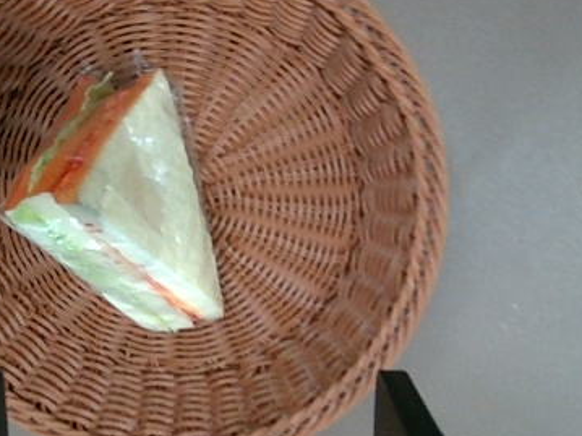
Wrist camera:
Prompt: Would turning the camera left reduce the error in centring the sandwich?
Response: Yes.

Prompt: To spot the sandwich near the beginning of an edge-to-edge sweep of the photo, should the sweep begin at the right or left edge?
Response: Left.

